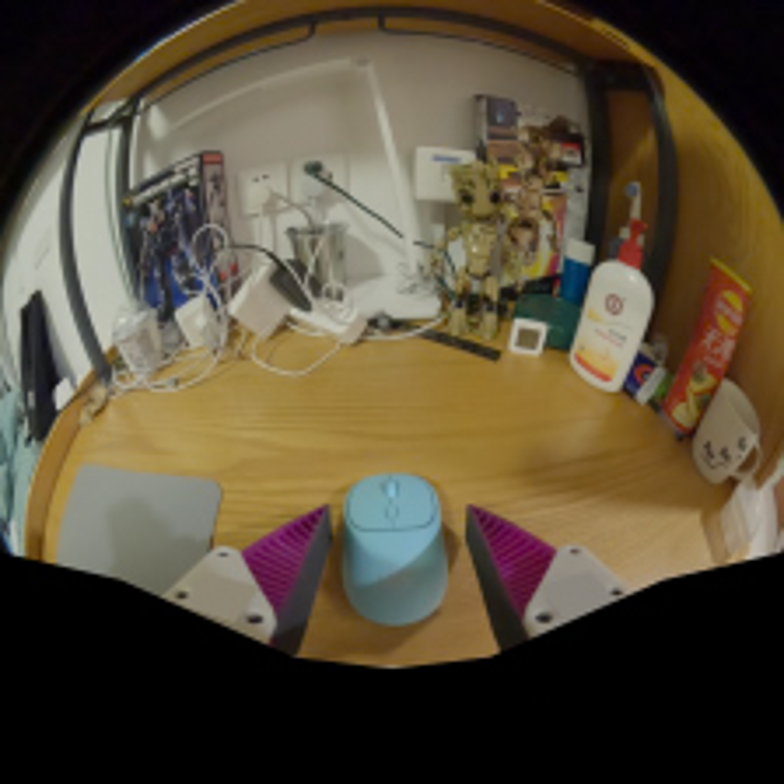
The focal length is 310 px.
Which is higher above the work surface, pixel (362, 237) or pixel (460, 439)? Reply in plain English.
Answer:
Pixel (362, 237) is higher.
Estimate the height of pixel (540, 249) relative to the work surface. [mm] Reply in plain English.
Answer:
It's 101 mm up.
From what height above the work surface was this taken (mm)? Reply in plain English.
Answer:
It's 203 mm up.
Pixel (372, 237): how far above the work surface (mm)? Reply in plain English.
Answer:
Its height is 98 mm.
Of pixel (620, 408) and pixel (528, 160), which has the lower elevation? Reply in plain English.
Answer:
Pixel (620, 408) is lower.
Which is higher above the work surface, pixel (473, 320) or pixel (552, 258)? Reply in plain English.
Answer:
It's pixel (552, 258).
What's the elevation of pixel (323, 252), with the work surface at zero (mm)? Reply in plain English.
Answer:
Its height is 103 mm.
